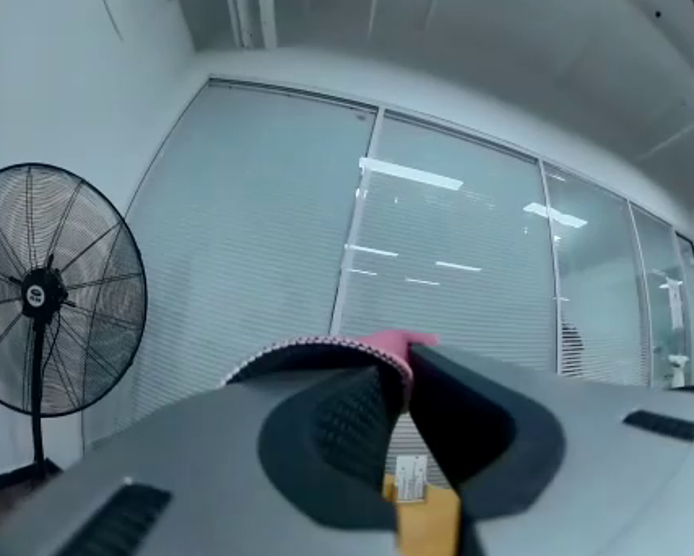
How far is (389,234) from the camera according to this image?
1014mm

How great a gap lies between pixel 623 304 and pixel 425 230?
149.1 centimetres

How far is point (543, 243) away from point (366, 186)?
3.290ft

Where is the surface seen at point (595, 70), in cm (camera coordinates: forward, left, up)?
(100.8, -224.1, 185.4)

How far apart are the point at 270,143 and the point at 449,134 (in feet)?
3.175

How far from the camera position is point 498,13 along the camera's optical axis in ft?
3.192

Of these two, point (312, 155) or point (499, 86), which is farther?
point (499, 86)

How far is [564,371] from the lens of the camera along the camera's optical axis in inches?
36.35

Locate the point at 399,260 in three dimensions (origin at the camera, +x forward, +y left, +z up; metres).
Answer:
(0.994, -0.212, 0.067)

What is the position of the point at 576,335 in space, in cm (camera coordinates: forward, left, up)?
(96.1, -116.8, -36.9)

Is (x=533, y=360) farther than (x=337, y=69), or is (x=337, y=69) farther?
(x=337, y=69)

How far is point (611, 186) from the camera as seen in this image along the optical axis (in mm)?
1193

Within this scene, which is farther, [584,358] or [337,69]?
[337,69]

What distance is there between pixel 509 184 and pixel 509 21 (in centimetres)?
153.0

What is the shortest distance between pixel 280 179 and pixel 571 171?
1871 millimetres

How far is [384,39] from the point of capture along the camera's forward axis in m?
1.262

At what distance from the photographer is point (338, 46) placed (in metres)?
1.217

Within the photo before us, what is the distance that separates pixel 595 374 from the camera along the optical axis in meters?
0.922

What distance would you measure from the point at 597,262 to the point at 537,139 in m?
0.957

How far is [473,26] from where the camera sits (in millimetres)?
1149

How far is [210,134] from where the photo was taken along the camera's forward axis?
1057 millimetres
